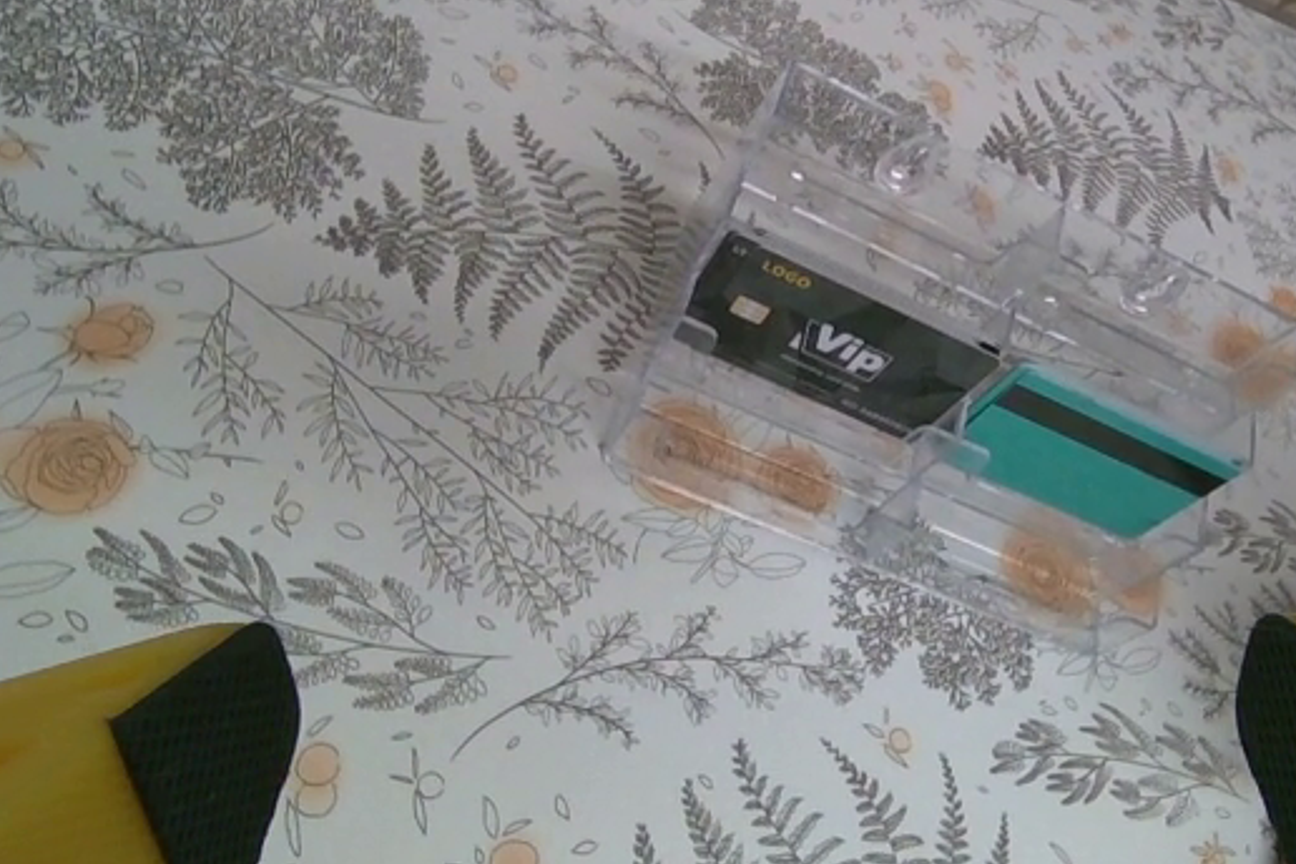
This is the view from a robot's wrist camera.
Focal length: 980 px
Looking at this photo, what's the depth of the black credit card seen at (845, 350)? Report lengths in centimetres. 30.9 cm
distance from camera to the teal credit card seen at (1063, 445)? Report lengths in centimetres. 32.3 cm
How long is the black credit card seen at (845, 350) in actual size? Report lengths in centimetres. 9.3 cm
